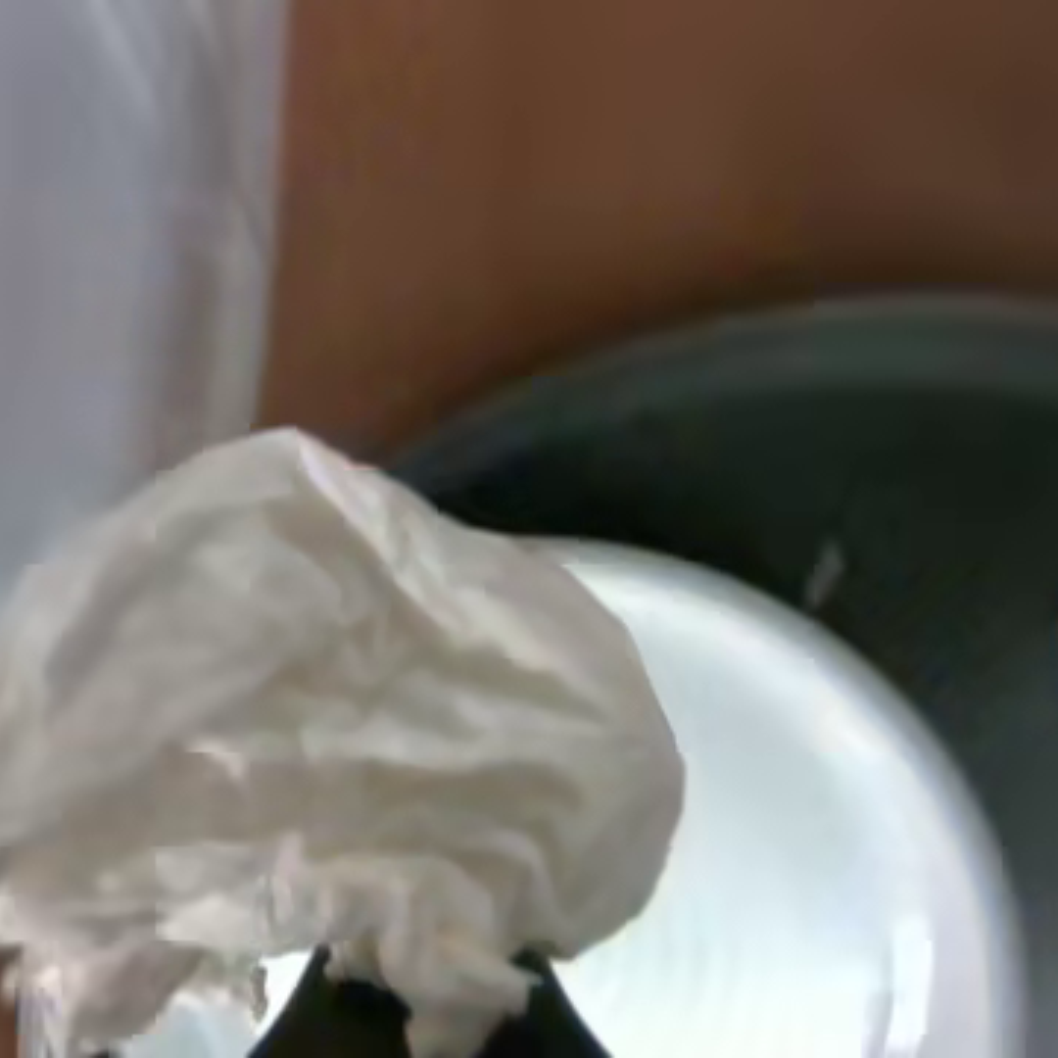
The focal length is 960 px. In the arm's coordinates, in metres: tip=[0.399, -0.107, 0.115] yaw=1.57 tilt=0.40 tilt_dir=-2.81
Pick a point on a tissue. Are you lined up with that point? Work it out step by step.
Tissue: pixel (292, 733)
Going straight down, the gripper lands at: (506, 641)
Offset right in the picture ≈ -0.016 m
Offset up in the picture ≈ 0.012 m (as if seen from straight overhead; perspective puts the point's pixel below the landing spot)
Picture right, in the arm's axes = (cos(yaw), sin(yaw)) = (cos(1.57), sin(1.57)) = (0.001, 1.000)
Picture up, in the arm's axes = (-sin(yaw), cos(yaw)) = (-1.000, 0.001)
Move = offset right * picture right + offset up * picture up = -0.016 * (0.001, 1.000) + 0.012 * (-1.000, 0.001) = (-0.012, -0.016) m
Target = tip + move = (0.399, -0.107) + (-0.012, -0.016) = (0.387, -0.123) m
Distance to move = sqrt((-0.012)^2 + (-0.016)^2) = 0.02000 m
Lined up (within 0.02 m)? 0.02000 >= 0.02, so no
